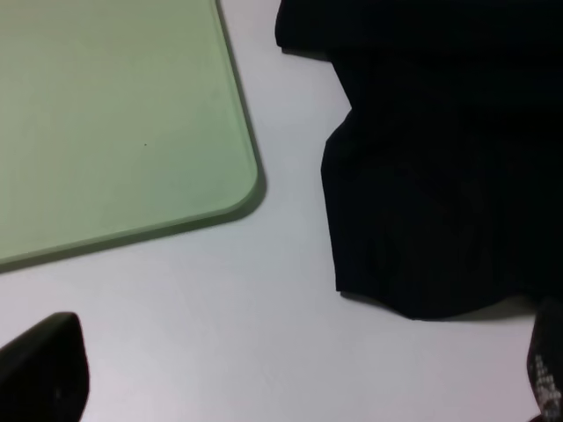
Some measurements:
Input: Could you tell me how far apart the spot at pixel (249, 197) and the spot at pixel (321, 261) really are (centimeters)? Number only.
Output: 7.5
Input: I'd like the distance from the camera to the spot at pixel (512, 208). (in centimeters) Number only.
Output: 39.3
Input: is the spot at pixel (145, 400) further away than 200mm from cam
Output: yes
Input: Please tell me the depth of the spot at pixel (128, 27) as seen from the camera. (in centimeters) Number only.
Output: 51.7
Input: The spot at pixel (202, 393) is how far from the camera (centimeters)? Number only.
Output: 34.3
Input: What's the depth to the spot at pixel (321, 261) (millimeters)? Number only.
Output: 385
